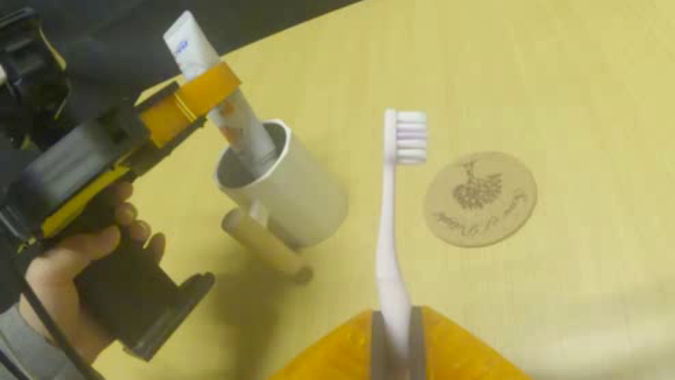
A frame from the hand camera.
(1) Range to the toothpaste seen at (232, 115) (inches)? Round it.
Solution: ~12 inches.
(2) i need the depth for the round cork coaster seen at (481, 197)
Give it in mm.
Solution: ~356 millimetres.
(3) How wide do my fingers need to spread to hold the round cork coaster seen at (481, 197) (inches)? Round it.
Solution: ~4 inches.
